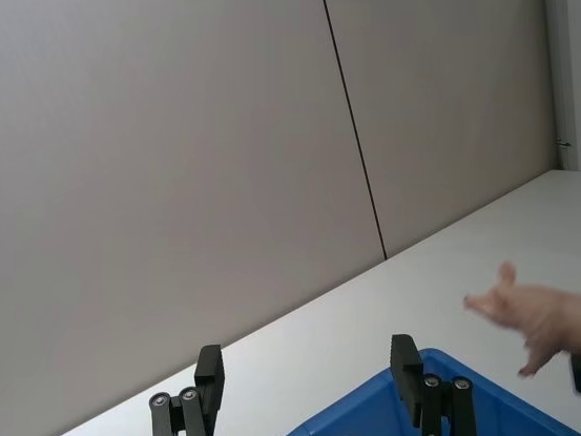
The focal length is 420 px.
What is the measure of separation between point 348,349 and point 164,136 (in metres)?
0.329

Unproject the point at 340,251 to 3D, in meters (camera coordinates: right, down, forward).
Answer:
(0.076, 0.051, 0.628)

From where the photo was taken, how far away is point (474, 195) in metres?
0.743

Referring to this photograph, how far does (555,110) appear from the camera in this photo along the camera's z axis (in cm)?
76.9

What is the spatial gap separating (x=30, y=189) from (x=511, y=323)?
0.448 metres

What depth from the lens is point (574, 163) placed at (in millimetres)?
761

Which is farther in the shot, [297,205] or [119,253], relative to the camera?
[297,205]

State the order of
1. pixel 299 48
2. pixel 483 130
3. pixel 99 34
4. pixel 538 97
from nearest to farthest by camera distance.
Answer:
pixel 99 34 → pixel 299 48 → pixel 483 130 → pixel 538 97

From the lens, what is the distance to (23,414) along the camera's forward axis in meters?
0.454

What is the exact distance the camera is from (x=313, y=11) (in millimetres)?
547

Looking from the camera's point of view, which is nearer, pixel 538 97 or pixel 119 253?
pixel 119 253

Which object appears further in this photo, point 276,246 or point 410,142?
point 410,142

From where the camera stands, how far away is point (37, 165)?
42.6 centimetres

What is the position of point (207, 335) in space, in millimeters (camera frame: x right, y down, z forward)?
(-109, 155, 545)

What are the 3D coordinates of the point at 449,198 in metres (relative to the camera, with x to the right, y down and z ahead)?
(0.273, -0.034, 0.716)

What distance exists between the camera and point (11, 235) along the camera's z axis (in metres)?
0.423

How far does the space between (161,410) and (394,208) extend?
563mm

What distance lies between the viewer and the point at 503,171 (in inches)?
30.15

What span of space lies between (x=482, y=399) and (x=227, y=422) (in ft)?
0.824

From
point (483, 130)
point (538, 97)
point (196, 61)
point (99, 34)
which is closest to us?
point (99, 34)

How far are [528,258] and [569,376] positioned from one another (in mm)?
219

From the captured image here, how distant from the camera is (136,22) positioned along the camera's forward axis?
1.484 ft

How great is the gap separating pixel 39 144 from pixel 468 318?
1.666 feet
